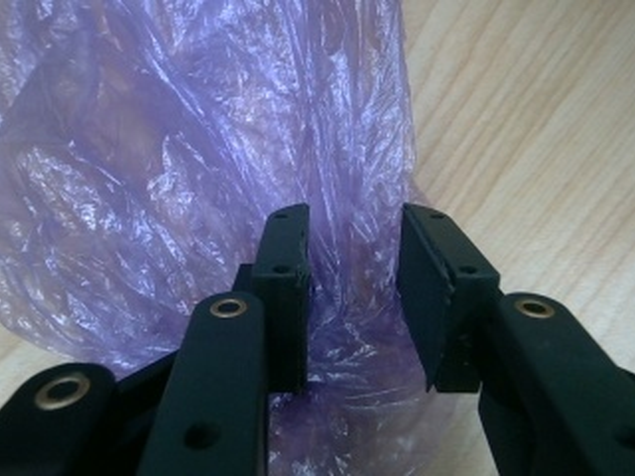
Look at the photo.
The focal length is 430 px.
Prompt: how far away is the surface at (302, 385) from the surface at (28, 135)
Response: about 11 cm

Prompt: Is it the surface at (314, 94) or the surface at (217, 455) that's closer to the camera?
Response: the surface at (217, 455)

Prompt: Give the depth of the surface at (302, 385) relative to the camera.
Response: about 8 cm

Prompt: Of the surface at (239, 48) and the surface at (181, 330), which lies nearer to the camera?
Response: the surface at (181, 330)

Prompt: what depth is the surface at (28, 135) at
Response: about 12 cm

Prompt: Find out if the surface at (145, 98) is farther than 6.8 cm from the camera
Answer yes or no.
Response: yes

